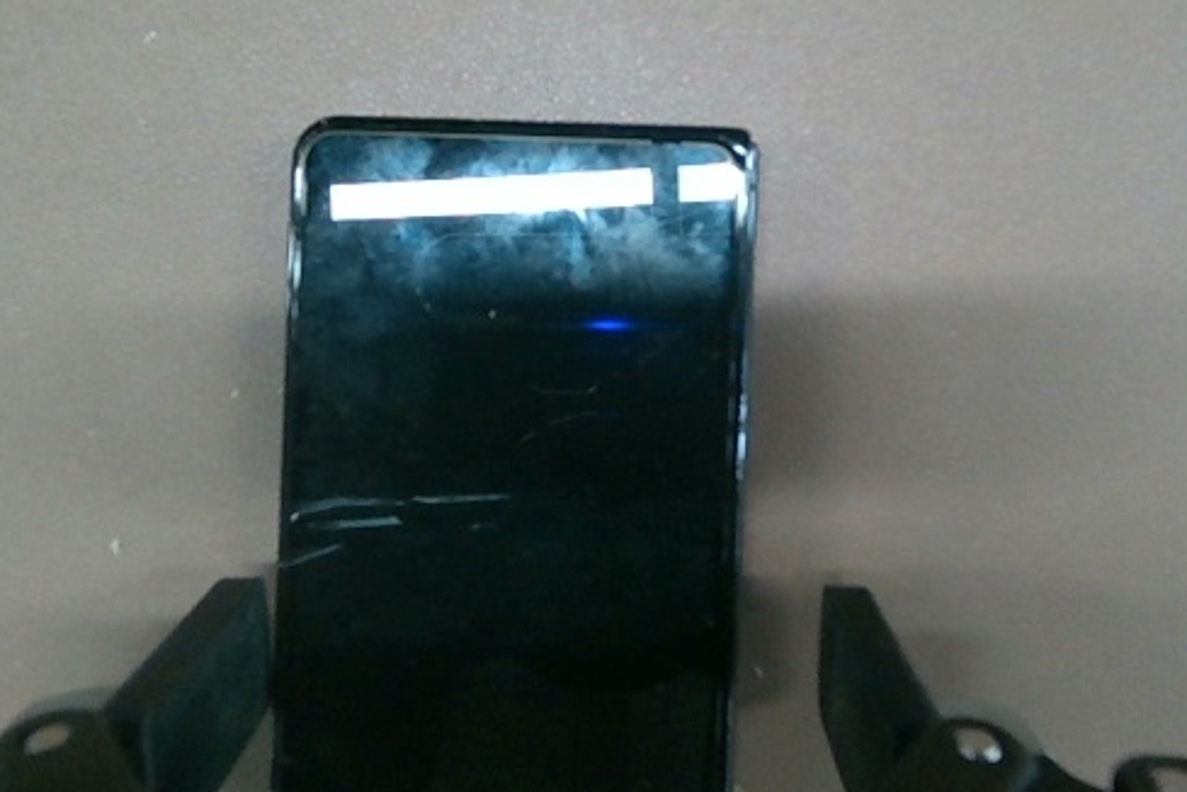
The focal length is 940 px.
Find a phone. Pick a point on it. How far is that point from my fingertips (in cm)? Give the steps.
Where the fingertips would meet: at (553, 608), depth ≈ 16.4 cm
Phone: at (515, 474), depth ≈ 13.7 cm
Ahead = object depth − fingertip depth = 13.7 − 16.4 = -2.7 cm
Right of the fingertips ≈ -0.4 cm
Down from the fingertips ≈ -2.9 cm
Straight-line distance = √(ahead² + right² + down²) = √((-2.7)² + (-0.4)² + (-2.9)²) = 4.0 cm
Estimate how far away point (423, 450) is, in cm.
13.7
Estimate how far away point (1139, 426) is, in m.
0.151
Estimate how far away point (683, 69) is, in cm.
15.0
